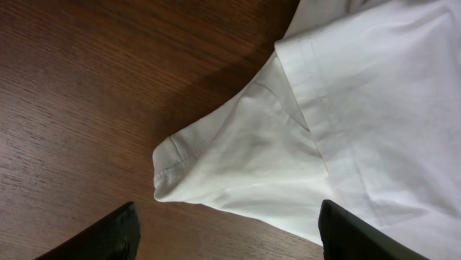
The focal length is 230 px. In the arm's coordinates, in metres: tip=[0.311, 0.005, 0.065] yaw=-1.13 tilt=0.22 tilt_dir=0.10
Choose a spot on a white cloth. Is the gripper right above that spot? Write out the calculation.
White cloth: at (336, 130)
Where the gripper would land: (222, 154)
Error right in the image ≈ 0.083 m
Error up in the image ≈ 0.015 m
Image right, in the arm's axes = (cos(yaw), sin(yaw)) = (cos(-1.13), sin(-1.13)) = (0.427, -0.904)
Image up, in the arm's axes = (-sin(yaw), cos(yaw)) = (0.904, 0.427)
Move = error right × image right + error up × image up = 0.083 × (0.427, -0.904) + 0.015 × (0.904, 0.427) = (0.049, -0.069) m
Goal = tip + move = (0.311, 0.005) + (0.049, -0.069) = (0.360, -0.064) m
Distance to move = √(0.049² + (-0.069)²) = 0.085 m
Lined up (within 0.02 m)? 0.085 ≥ 0.02, so no
